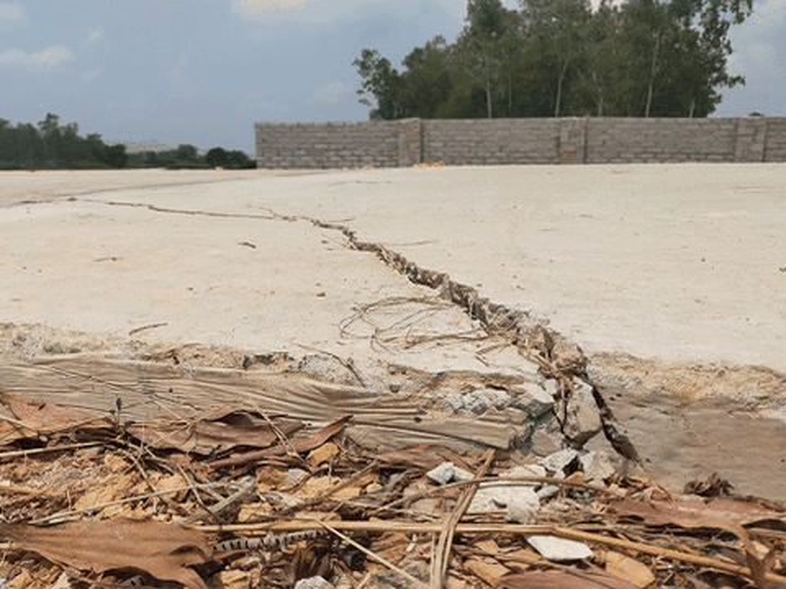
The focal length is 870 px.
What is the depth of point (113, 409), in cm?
91.1
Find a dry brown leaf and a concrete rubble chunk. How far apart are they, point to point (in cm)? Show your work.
Dry brown leaf: at (213, 434), depth ~ 85.4 cm
Concrete rubble chunk: at (506, 501), depth ~ 75.1 cm
Offset in the image plane ~ 27.9 cm
Depth offset = 85.4 - 75.1 = 10.3 cm
Straight-line distance = sqrt(offset in the image plane**2 + depth offset**2) = sqrt(27.9**2 + 10.3**2) = 29.7 cm
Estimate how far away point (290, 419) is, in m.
0.863
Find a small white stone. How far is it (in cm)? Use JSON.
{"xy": [559, 548], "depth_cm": 70.0}
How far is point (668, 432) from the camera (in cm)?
80.1
